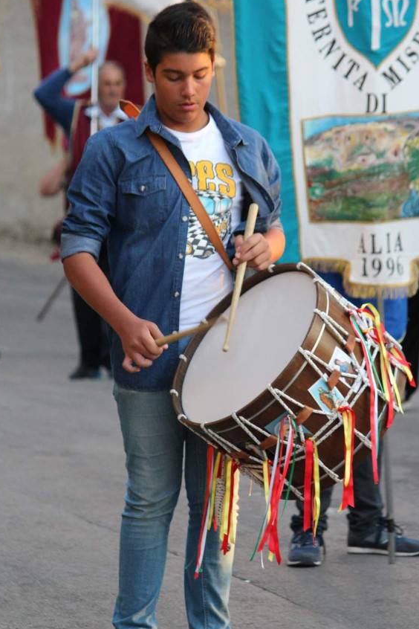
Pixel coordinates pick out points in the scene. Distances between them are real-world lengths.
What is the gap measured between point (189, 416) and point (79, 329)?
1133 cm

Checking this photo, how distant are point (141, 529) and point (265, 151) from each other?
1.18 metres

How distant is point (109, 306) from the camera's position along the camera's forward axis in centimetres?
717

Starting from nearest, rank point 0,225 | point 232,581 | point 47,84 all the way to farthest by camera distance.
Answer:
point 232,581, point 47,84, point 0,225

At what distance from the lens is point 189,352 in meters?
7.35

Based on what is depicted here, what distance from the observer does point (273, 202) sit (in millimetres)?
7790

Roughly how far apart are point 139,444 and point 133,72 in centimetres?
1802

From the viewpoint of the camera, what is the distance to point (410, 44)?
10.5m

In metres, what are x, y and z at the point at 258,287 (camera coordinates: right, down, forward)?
(0.14, -0.07, 7.52)

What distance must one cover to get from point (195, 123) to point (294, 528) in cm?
320

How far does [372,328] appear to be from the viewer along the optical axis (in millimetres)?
7721

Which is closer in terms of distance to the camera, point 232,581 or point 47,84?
point 232,581

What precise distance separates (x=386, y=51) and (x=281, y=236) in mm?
2850

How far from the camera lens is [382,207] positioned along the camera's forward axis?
1052 cm

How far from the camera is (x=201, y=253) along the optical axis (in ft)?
24.5

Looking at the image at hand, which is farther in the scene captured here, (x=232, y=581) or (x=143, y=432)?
(x=232, y=581)

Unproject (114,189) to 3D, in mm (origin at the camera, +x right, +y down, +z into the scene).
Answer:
(-257, -337, 7370)

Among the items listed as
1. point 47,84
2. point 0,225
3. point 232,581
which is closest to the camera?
point 232,581

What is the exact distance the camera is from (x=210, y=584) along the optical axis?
766 cm

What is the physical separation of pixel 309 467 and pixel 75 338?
14739 millimetres

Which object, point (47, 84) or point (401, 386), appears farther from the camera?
point (47, 84)

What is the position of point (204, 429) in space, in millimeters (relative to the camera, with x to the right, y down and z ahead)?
(-12, 295, 7042)

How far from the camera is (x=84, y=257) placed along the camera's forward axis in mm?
7266
